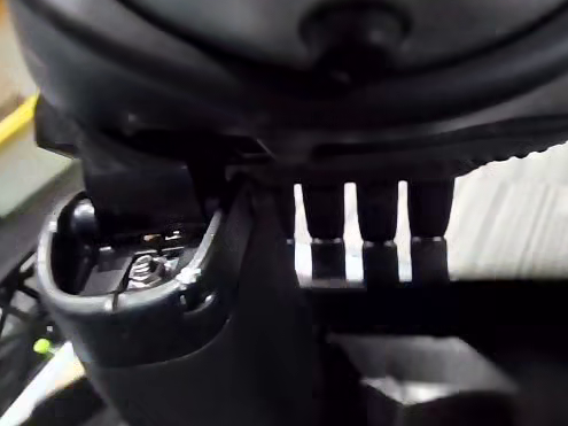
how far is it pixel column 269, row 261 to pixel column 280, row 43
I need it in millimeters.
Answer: 38 millimeters
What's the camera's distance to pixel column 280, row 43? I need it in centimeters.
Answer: 5.1 centimeters
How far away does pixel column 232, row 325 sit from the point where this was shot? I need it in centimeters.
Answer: 5.5 centimeters
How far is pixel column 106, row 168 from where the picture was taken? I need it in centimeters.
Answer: 6.0 centimeters
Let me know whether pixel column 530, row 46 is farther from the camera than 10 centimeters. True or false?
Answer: false
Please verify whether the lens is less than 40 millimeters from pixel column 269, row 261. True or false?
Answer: false
